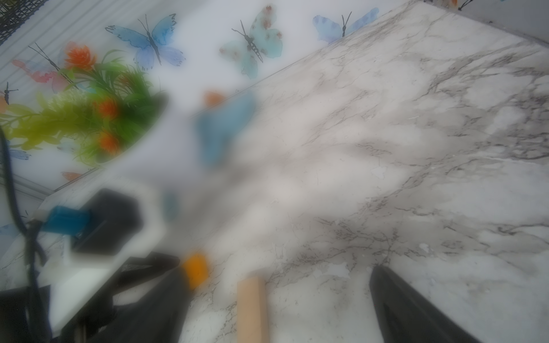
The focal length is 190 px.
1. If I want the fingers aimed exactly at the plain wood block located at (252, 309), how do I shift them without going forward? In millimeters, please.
22mm to the left and 97mm down
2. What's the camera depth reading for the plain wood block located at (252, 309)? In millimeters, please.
176mm
